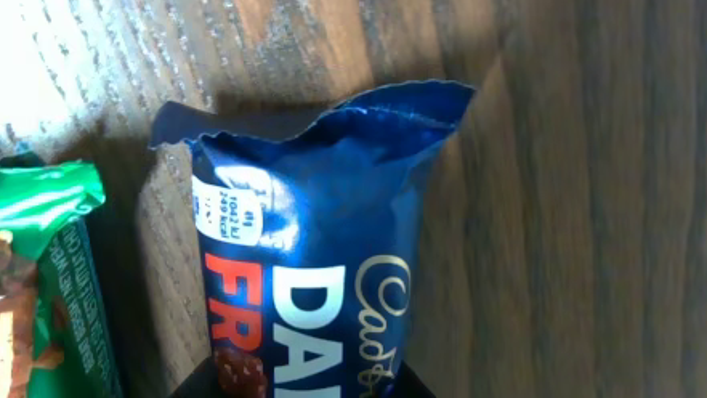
Identify whichever of point (685, 204) and point (66, 267) lies farther from the camera.
1) point (66, 267)
2) point (685, 204)
2

Identify whichever of point (116, 369) and point (53, 294) lies farther from the camera.
1) point (53, 294)
2) point (116, 369)
2

Give the depth of point (82, 82) relative to the camera.
1) 7 cm
2) 5 cm
1

distance from point (82, 82) to point (116, 369)?
1) 5 cm
2) 2 cm
3) 10 cm
1

Could you work out the distance between point (53, 294) and point (31, 76)? No need to be exact.
3 cm.

How far away from the viewer does point (31, 76) sit?
1) 4 cm
2) 7 cm
2

